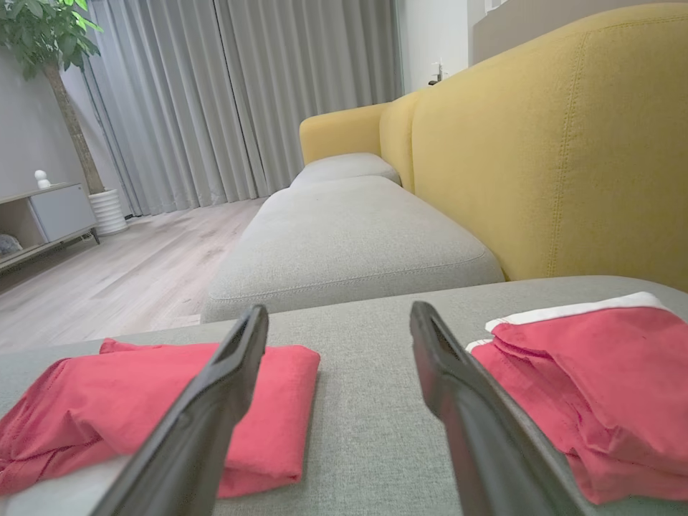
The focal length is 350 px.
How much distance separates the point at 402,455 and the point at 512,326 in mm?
133

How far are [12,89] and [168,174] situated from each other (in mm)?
1321

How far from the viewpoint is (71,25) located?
2571 mm

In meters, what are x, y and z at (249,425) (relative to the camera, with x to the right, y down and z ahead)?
(-0.060, 0.106, 0.214)

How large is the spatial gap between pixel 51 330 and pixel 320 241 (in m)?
1.354

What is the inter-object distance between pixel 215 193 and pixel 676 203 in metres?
3.700

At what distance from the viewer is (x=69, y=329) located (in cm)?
133.9

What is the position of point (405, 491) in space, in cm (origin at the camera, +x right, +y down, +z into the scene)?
(3.5, 13.2, 18.9)

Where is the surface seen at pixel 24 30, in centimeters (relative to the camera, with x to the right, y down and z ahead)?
(-219.8, -157.5, 237.4)

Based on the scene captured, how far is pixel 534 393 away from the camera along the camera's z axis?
228 millimetres

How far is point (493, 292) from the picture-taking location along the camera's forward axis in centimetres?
43.0

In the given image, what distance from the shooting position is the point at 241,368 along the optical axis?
0.082m

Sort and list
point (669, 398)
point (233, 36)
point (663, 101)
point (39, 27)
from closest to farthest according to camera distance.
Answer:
point (669, 398) → point (663, 101) → point (39, 27) → point (233, 36)

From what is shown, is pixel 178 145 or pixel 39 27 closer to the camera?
pixel 39 27

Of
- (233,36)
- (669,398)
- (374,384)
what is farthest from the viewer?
(233,36)

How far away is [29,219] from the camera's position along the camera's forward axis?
2.199m

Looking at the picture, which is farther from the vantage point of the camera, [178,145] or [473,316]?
[178,145]

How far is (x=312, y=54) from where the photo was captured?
10.816 feet

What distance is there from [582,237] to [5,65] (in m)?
3.721

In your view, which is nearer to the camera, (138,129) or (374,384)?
(374,384)

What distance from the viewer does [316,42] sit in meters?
3.269

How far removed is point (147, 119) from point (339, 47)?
193.4 cm

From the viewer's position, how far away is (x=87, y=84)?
3336 millimetres
